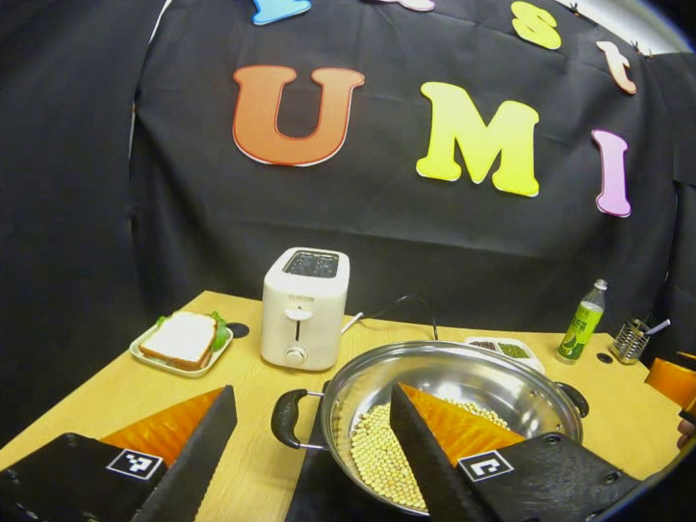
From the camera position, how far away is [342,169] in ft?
2.262

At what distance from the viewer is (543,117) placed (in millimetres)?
640

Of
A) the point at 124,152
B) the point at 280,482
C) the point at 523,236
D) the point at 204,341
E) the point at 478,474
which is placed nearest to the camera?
the point at 478,474

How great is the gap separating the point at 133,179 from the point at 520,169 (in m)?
1.004

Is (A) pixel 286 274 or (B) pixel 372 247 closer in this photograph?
(A) pixel 286 274

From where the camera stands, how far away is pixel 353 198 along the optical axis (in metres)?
0.707

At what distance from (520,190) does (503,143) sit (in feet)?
0.477

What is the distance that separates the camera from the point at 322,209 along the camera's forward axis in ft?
2.319

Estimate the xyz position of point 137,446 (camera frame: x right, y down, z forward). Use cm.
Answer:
(-6.6, 6.9, 6.4)

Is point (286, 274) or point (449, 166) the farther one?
point (449, 166)

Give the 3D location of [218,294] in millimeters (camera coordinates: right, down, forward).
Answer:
(-305, 89, 675)

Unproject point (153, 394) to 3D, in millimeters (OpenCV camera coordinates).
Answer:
(-252, 201, 310)

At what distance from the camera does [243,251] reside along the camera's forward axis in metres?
0.715

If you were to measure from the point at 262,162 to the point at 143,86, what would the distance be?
0.450 meters

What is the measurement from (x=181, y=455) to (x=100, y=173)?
2.475 feet

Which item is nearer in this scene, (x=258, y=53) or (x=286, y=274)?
(x=286, y=274)

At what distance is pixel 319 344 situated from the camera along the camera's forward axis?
0.430m

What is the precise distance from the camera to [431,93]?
64.2cm

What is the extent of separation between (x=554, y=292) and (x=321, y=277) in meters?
0.694

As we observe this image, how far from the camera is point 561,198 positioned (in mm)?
685

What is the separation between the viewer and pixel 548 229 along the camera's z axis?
71.0 cm

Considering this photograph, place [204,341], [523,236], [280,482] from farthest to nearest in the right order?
1. [523,236]
2. [204,341]
3. [280,482]

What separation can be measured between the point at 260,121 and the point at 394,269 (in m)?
0.520
